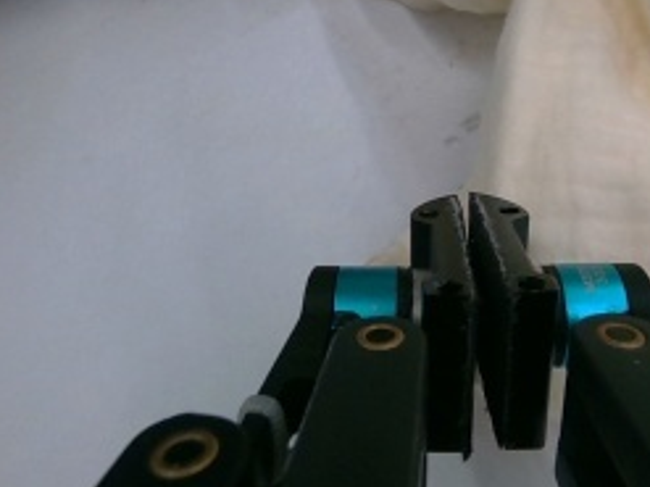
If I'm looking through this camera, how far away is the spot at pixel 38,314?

approximately 17.7 centimeters

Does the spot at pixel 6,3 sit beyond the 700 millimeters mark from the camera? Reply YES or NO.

NO

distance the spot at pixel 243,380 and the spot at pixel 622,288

approximately 9.7 centimeters

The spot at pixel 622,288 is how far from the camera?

approximately 7.7 centimeters

